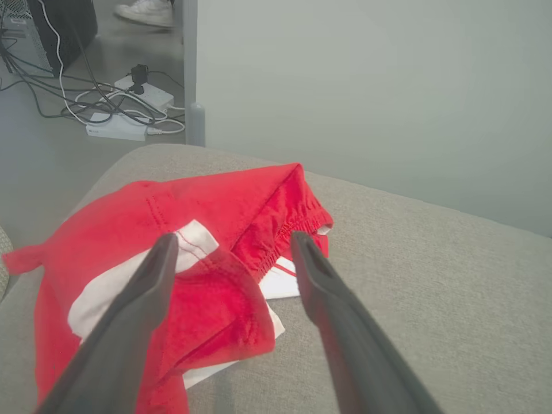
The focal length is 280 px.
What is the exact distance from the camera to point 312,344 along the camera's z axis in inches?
9.27

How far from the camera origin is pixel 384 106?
1.942ft

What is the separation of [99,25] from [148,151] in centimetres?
165.7

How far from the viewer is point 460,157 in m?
0.647

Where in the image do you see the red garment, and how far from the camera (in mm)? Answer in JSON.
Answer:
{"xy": [228, 196], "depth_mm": 225}

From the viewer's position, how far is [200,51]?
573 mm

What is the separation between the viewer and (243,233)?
0.220 metres

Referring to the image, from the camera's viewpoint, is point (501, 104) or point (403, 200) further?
point (501, 104)

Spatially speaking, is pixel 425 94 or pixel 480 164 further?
pixel 480 164

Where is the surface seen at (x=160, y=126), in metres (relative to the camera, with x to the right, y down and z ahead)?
(-0.417, -0.292, 0.995)

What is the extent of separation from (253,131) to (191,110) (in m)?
0.161

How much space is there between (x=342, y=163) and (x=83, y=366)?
0.697 m

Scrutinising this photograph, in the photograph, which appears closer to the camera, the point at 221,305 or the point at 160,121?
the point at 221,305

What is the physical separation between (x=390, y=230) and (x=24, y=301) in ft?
1.275

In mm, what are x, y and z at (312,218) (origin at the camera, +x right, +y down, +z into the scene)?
(34, 12, 271)

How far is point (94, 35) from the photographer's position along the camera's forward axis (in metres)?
1.382

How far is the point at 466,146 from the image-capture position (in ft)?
2.051

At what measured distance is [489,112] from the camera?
1.861 ft
